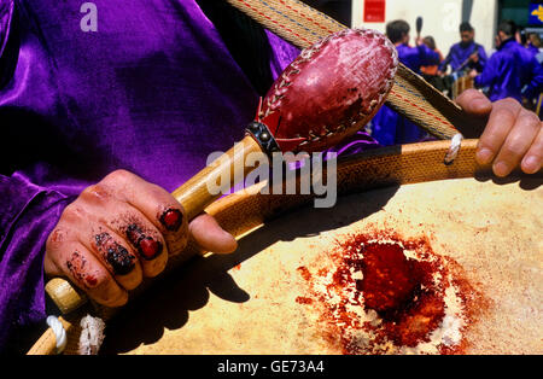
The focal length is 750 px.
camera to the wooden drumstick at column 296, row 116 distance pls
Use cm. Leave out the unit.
57.2
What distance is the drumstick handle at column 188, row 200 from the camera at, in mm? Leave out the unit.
546
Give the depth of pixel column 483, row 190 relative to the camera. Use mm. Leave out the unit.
661
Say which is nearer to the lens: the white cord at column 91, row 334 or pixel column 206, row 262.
white cord at column 91, row 334
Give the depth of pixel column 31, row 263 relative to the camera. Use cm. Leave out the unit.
54.8
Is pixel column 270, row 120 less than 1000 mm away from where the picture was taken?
Yep
